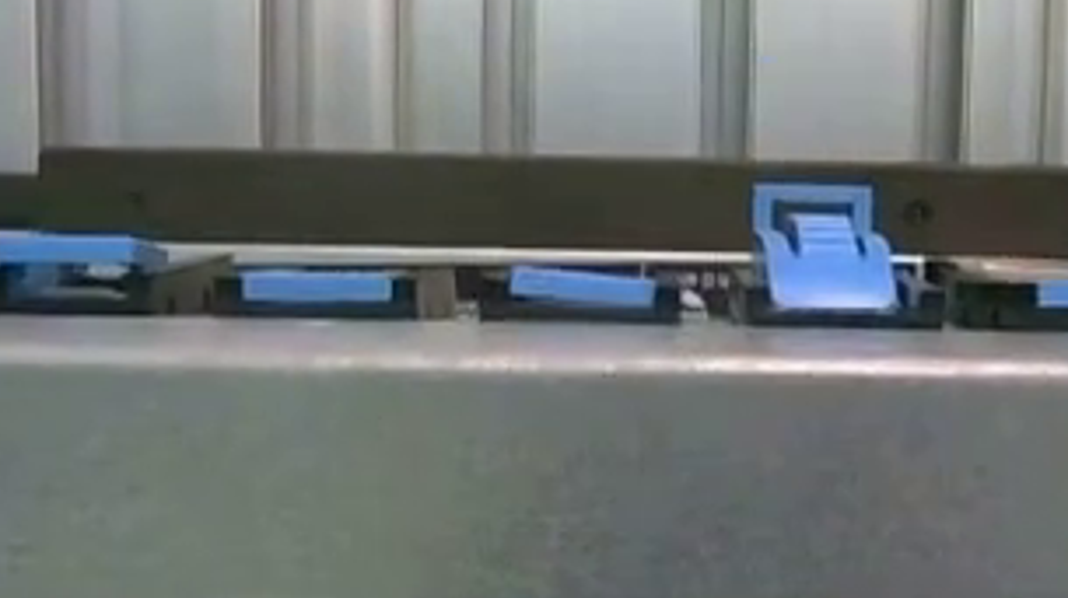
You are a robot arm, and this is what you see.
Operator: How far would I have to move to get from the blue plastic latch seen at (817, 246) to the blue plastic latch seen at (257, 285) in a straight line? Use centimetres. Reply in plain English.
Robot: 4.6 cm or so.
